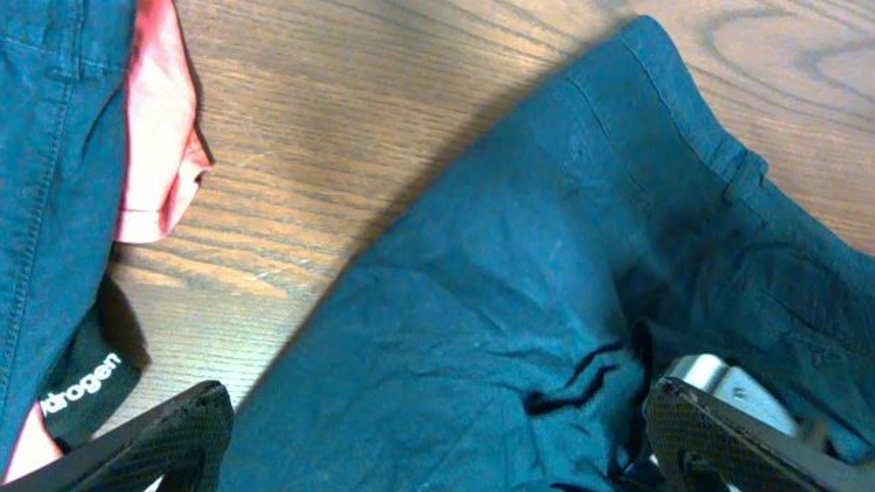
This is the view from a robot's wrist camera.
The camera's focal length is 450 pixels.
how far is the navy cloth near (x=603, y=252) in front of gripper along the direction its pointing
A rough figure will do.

It's 219 mm.

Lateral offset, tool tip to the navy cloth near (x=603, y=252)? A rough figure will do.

Roughly 119 mm right for the navy cloth near (x=603, y=252).

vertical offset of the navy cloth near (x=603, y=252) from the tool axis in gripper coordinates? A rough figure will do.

The TCP, moving up or down in the gripper frame to center on the navy cloth near (x=603, y=252), needs to go 74 mm down.

